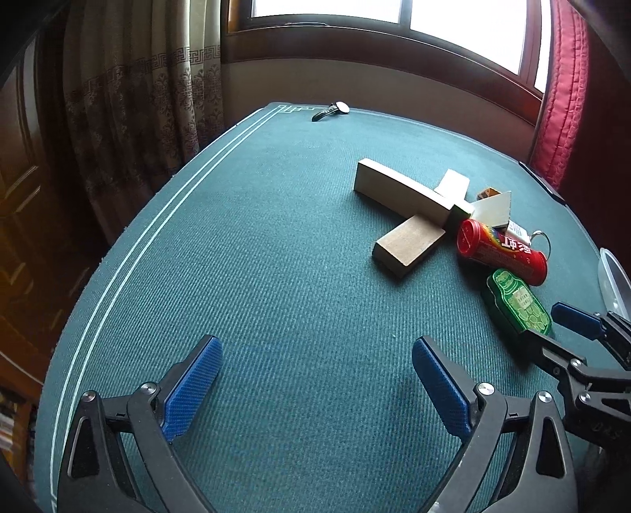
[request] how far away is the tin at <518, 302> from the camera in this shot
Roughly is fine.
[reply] ~12 cm.
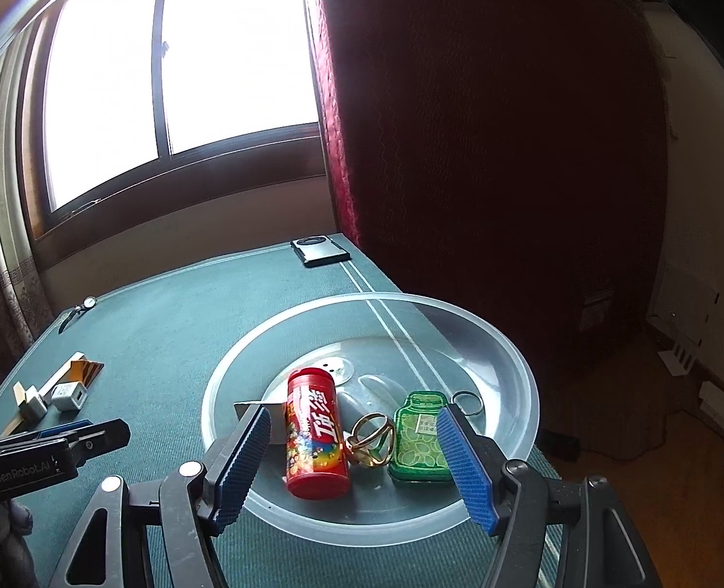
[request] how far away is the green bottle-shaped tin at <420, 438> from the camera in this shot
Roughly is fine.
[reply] ~16 cm.
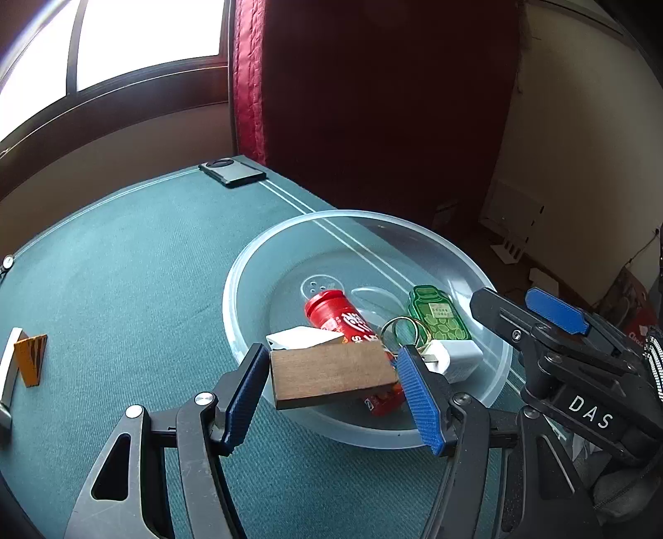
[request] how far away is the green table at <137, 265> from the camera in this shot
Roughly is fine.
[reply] ~21 cm.
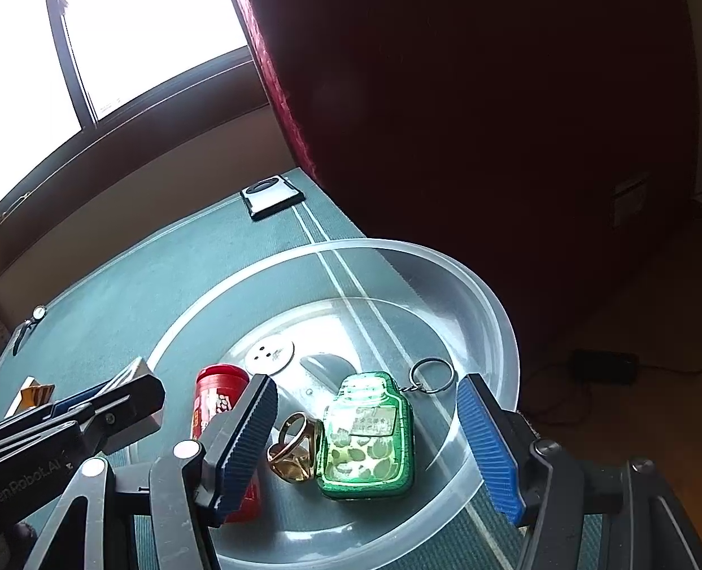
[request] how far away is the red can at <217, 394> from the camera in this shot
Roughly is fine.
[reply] ~17 cm.
